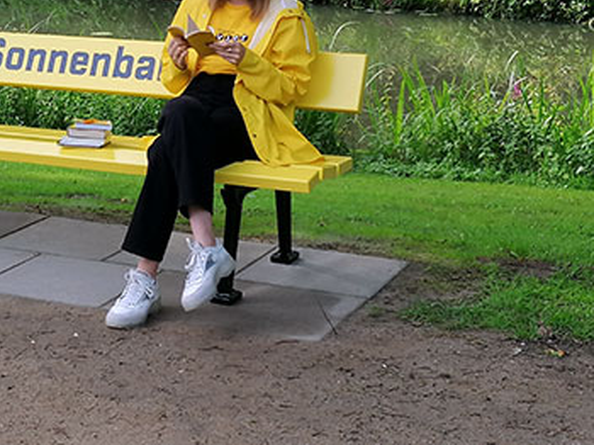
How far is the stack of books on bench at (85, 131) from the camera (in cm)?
519.5
